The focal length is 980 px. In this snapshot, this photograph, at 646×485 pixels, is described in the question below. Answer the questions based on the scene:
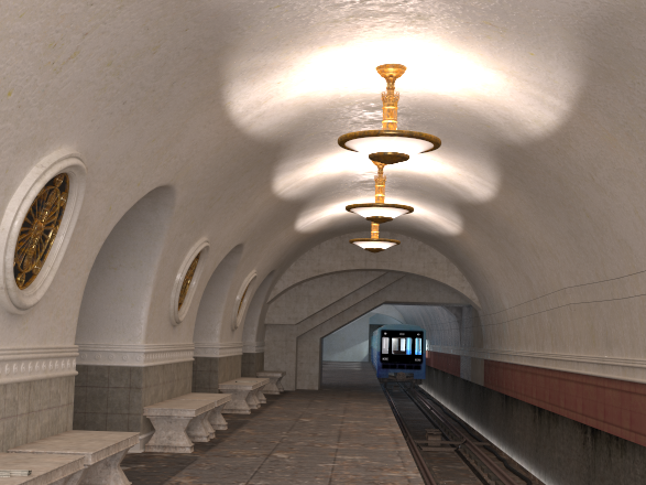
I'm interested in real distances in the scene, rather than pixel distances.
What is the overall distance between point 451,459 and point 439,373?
59.4ft

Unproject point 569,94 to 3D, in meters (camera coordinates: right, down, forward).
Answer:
(2.19, -1.32, 8.68)

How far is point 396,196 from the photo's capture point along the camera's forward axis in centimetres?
1799

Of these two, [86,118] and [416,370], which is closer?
[86,118]

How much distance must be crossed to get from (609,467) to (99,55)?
349 inches

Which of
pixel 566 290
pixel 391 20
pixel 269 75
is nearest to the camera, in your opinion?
pixel 391 20

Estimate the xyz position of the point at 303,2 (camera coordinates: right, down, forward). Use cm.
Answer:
(-15, -182, 745)

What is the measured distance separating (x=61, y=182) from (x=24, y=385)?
60.6 inches

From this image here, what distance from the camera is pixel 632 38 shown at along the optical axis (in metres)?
6.90

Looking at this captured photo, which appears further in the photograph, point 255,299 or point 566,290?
point 255,299

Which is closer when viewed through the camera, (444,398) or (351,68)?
(351,68)

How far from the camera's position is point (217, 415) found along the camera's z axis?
14152 mm

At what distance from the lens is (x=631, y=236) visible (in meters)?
10.1

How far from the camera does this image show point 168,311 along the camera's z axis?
12433mm

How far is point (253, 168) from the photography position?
12176 mm

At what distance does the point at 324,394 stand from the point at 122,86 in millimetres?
17762

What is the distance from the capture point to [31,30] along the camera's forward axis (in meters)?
5.39

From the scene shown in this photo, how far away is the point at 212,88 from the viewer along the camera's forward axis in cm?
848

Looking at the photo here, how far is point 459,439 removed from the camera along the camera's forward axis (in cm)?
2317

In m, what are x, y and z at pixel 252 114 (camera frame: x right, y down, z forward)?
(-0.72, -1.30, 9.94)

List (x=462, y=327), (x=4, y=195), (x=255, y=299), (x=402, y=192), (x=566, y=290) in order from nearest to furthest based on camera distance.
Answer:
(x=4, y=195)
(x=566, y=290)
(x=402, y=192)
(x=255, y=299)
(x=462, y=327)

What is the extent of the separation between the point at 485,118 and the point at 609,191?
1.62 metres

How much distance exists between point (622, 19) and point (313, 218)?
1269 centimetres
